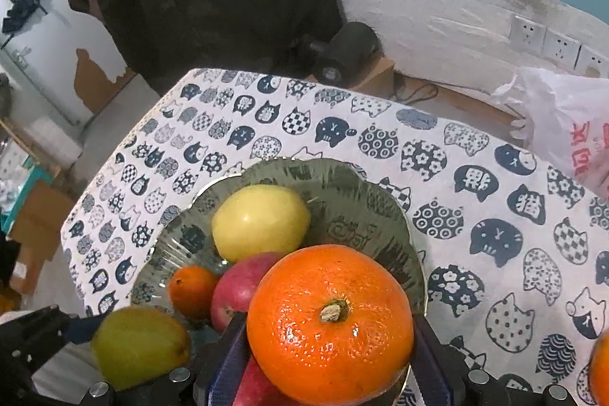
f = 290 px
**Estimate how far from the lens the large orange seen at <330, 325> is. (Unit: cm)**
approx. 8.6 cm

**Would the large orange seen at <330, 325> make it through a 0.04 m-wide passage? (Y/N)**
N

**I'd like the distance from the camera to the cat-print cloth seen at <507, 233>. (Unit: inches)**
approx. 7.3 in

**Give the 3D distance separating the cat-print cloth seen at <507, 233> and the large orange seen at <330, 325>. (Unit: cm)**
approx. 16.8 cm

